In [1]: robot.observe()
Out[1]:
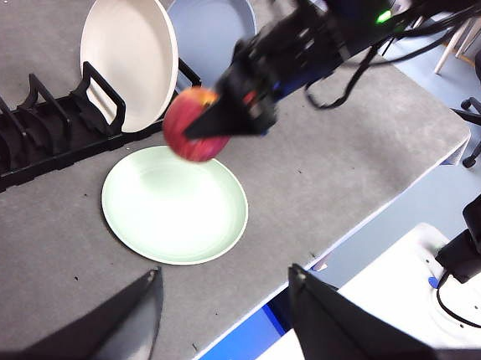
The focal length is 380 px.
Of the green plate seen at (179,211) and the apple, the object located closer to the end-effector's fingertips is the apple.
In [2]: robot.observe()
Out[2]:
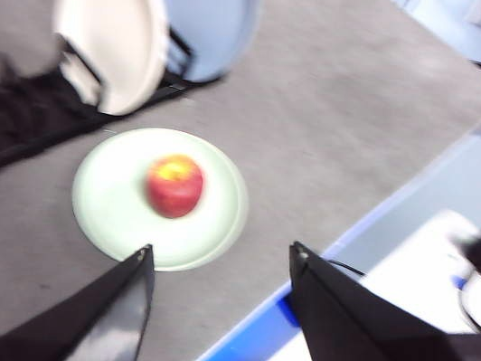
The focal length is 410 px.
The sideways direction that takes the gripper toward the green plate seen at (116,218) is left.
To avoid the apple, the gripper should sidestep right.
